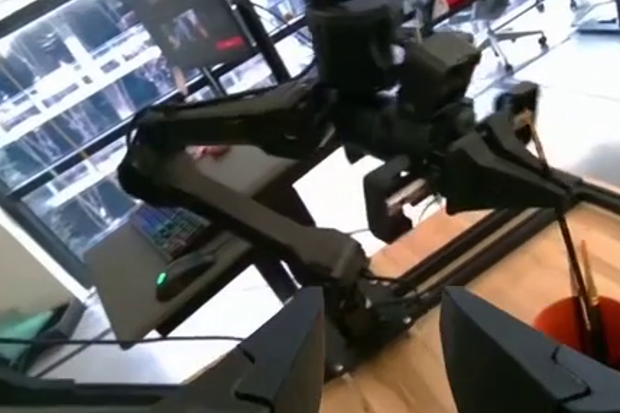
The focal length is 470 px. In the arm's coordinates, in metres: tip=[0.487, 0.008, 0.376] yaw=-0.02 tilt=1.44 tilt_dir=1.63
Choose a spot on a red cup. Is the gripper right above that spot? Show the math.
Red cup: at (555, 321)
Spot straight below the gripper: below the image
Gap right in the image ≈ 0.052 m
Gap up in the image ≈ 0.225 m
Image right, in the arm's axes = (cos(yaw), sin(yaw)) = (cos(-0.02), sin(-0.02)) = (1.000, -0.020)
Image up, in the arm's axes = (-sin(yaw), cos(yaw)) = (0.020, 1.000)
Move = gap right * image right + gap up * image up = 0.052 * (1.000, -0.020) + 0.225 * (0.020, 1.000) = (0.056, 0.224) m
New position = tip + move = (0.487, 0.008) + (0.056, 0.224) = (0.543, 0.232) m
Distance to move = sqrt(0.056^2 + 0.224^2) = 0.231 m
Lined up (within 0.02 m)? 0.231 >= 0.02, so no
